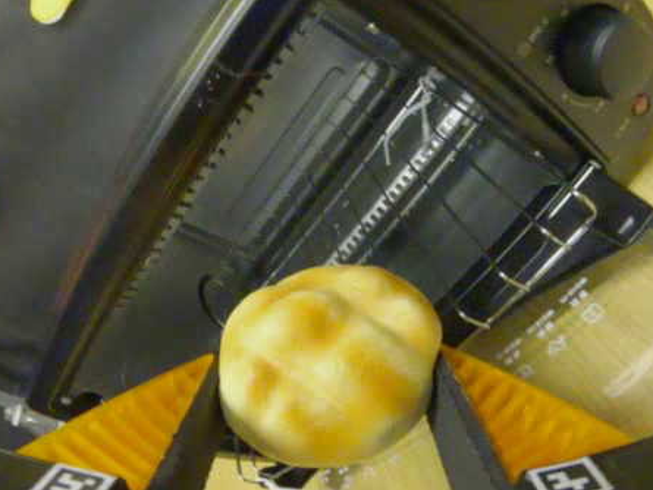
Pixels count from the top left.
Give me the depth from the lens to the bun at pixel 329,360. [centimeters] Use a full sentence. From where the picture was taken, the bun at pixel 329,360 is about 12.3cm away.
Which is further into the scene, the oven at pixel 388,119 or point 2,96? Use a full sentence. Depth comparison of the oven at pixel 388,119 and point 2,96: the farther is point 2,96.
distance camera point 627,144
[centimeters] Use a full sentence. In this image, the depth of point 627,144 is roughly 16.5cm.
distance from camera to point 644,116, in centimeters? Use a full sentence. Seen from the camera, point 644,116 lies at a depth of 15.6cm.
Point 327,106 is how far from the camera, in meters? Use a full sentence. Point 327,106 has a depth from the camera of 0.355m.
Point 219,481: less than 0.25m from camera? No
